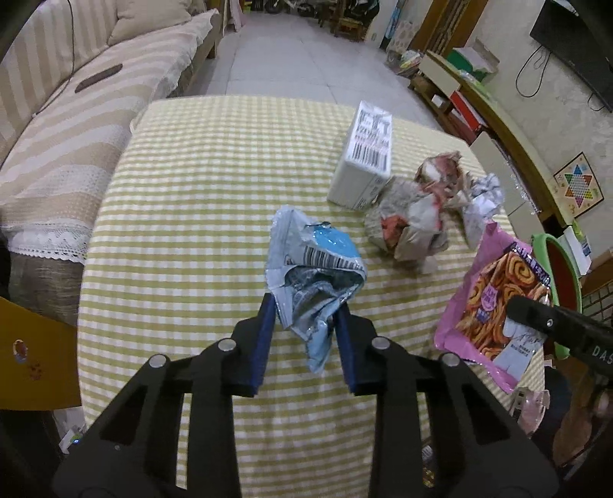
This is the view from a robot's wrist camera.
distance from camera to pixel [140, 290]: 0.136 meters.
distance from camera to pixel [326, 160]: 0.229 meters.
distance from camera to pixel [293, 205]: 0.196 meters.
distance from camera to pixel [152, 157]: 0.189 meters.
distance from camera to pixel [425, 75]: 1.281 meters.
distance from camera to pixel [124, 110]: 0.299 meters.
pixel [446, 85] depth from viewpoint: 1.123 meters.
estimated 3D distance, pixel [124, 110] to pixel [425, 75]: 1.878 meters.
